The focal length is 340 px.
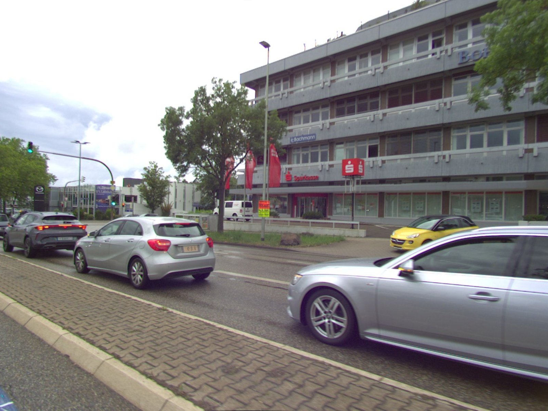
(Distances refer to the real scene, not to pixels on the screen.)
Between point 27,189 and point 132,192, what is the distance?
61.7ft

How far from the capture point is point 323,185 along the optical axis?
34.2 meters

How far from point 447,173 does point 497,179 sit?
10.4 feet

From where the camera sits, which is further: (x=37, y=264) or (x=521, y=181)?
(x=521, y=181)

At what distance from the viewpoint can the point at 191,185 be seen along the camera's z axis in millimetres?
77100

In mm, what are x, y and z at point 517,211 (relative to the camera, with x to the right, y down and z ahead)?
(16850, 423, 25011)

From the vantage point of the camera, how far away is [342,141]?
108 ft

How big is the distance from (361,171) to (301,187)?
14.0 meters

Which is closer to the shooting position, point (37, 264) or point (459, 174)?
point (37, 264)

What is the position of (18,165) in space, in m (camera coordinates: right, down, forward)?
(-45.19, -6.77, 57.30)

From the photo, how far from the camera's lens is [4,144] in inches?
2573

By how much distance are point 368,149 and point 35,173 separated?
2260 inches

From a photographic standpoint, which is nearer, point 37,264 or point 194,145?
point 37,264

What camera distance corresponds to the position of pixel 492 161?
24411 millimetres

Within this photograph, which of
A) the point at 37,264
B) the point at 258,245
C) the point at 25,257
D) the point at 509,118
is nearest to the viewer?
the point at 37,264

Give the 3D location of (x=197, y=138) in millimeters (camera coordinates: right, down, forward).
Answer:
(-4022, -3405, 17739)

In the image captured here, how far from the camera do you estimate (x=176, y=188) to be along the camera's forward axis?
73.7 metres

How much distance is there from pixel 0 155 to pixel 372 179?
60.6 metres

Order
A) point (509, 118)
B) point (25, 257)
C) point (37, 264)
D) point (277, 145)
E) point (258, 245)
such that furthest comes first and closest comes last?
1. point (509, 118)
2. point (277, 145)
3. point (258, 245)
4. point (25, 257)
5. point (37, 264)

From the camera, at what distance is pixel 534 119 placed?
24.1 meters

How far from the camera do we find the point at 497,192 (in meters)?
25.3

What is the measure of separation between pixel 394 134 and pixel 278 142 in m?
12.4

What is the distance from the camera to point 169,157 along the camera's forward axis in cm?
2046
